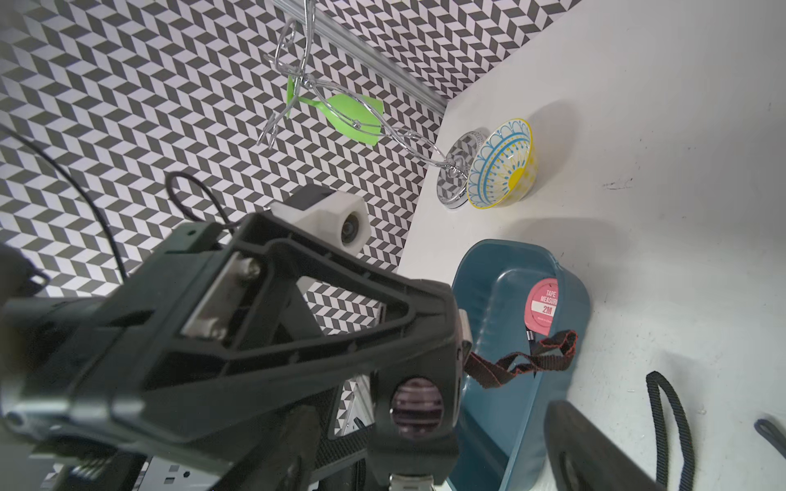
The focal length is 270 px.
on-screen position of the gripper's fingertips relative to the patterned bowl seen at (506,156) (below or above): below
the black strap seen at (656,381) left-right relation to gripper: right
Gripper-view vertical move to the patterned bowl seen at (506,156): up
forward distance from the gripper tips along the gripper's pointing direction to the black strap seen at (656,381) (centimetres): 7.8
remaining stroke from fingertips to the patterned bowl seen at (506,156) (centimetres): 34.7
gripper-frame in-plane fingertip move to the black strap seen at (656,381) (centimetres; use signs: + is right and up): (17.4, -7.7)
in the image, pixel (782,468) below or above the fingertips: below
